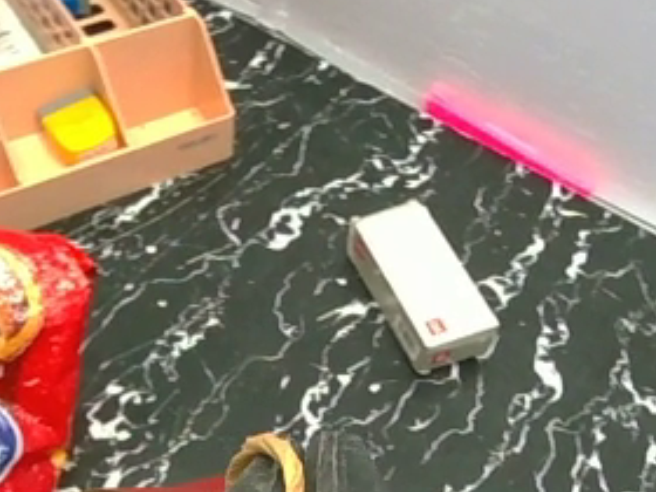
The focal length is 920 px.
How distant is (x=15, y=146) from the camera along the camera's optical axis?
66.9 centimetres

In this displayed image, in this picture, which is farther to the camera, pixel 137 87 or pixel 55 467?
pixel 137 87

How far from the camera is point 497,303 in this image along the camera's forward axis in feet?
2.143

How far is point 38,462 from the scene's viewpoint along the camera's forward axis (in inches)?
19.20

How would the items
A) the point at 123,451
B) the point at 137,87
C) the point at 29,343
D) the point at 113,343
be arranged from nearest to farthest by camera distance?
the point at 29,343 → the point at 123,451 → the point at 113,343 → the point at 137,87

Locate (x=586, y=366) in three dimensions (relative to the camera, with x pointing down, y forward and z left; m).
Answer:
(0.083, 0.624, -0.178)

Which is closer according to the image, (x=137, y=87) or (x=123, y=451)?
(x=123, y=451)

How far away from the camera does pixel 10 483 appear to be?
1.541 feet

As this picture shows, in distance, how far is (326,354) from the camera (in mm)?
609

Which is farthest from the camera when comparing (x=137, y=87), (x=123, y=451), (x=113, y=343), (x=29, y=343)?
(x=137, y=87)

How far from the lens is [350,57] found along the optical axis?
0.809 m

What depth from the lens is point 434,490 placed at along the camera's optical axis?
551mm

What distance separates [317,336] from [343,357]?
2.4cm

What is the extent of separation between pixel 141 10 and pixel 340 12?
0.164 m

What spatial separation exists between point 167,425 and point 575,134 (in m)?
0.394

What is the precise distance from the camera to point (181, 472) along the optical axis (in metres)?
0.543

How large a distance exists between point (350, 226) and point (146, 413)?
21.2 centimetres

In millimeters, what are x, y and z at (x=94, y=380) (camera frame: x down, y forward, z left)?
(85, 579, 147)

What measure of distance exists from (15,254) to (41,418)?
0.089 m

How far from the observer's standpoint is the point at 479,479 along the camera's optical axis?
55.9 cm

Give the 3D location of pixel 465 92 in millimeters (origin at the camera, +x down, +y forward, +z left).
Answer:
(-125, 773, -113)

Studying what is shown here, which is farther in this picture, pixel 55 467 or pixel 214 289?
pixel 214 289

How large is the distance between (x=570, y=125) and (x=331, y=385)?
29.9 centimetres
